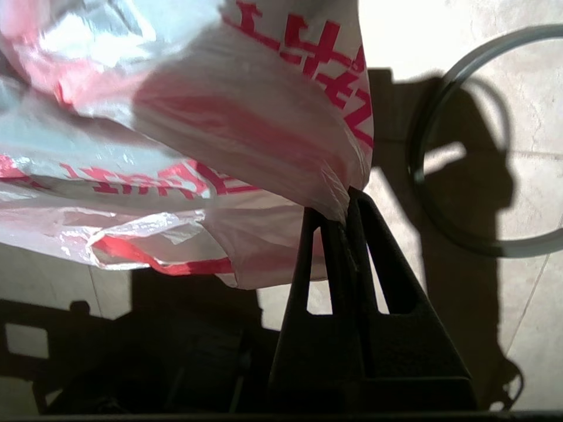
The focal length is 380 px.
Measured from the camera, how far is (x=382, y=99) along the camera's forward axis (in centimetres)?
39.3

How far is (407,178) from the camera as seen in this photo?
42.8cm

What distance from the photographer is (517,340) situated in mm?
509

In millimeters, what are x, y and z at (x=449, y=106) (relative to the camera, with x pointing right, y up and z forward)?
(175, 109, 383)

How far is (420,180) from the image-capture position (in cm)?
42.1

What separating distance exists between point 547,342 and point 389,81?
0.433 meters

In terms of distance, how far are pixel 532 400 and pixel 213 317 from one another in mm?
514

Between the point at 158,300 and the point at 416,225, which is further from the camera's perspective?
the point at 158,300

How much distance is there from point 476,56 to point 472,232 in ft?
0.672

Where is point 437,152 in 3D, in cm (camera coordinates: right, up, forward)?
(17.2, 6.5, 40.7)

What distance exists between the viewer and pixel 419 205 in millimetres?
441

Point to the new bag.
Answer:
(198, 129)

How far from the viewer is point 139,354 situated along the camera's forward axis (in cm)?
62.5

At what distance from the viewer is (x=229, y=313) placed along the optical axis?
1.838 ft

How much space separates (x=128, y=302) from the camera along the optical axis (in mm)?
578

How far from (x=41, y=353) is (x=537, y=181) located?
0.781m

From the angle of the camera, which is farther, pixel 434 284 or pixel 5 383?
pixel 5 383

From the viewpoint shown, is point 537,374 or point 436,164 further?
point 537,374
